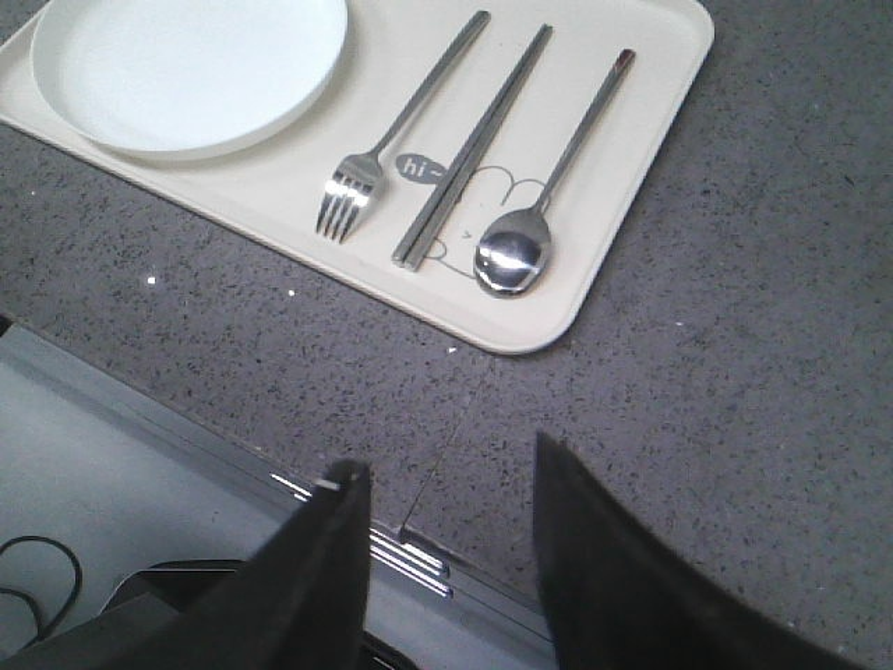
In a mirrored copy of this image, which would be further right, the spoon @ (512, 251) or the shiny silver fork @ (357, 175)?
the shiny silver fork
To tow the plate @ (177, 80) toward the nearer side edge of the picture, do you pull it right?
no
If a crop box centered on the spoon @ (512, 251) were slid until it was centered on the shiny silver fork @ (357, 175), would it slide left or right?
left
